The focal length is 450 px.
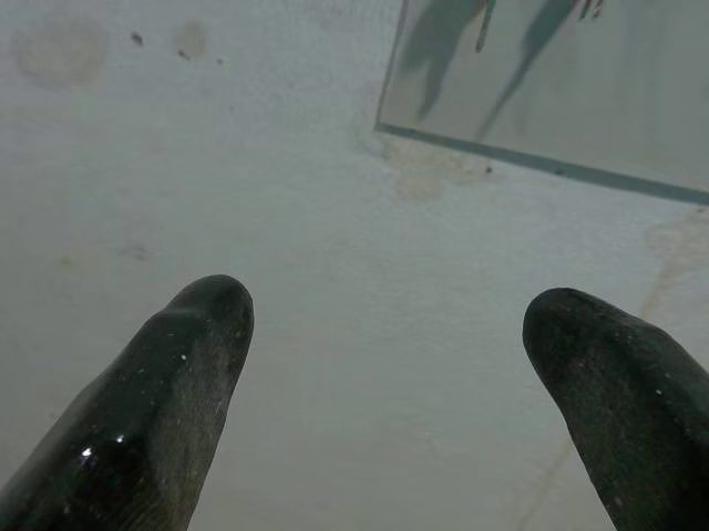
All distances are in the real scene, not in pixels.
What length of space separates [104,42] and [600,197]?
40.8 cm

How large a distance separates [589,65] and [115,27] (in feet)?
1.139

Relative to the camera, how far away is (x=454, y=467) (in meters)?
0.552

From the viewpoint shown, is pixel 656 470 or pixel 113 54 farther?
pixel 113 54

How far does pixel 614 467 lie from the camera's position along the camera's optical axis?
2.85 inches

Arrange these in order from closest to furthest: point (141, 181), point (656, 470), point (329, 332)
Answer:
point (656, 470), point (141, 181), point (329, 332)

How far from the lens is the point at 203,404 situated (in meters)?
0.076

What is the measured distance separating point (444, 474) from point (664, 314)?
12.26 inches

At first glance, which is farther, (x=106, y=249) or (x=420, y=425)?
(x=420, y=425)

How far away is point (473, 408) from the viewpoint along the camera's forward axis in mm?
500

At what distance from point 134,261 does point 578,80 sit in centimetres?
41.7

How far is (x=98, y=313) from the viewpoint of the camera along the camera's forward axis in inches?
19.02

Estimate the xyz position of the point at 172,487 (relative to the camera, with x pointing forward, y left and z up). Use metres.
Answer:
(0.065, 0.027, -0.033)

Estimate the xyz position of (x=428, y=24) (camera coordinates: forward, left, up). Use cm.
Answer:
(31.5, -4.9, 16.6)

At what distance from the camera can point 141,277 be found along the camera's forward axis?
0.454 metres

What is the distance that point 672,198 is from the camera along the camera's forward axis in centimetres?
36.2

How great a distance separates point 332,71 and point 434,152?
10.0 centimetres

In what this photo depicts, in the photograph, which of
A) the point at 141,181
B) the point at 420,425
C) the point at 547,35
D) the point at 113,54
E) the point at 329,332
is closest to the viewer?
the point at 547,35

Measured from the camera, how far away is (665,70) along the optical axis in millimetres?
314

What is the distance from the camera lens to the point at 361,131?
1.176 feet

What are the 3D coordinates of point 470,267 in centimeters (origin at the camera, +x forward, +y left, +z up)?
(41.1, -10.2, -0.4)

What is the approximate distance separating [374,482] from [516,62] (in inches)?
19.99

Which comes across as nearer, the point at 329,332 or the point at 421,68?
the point at 421,68
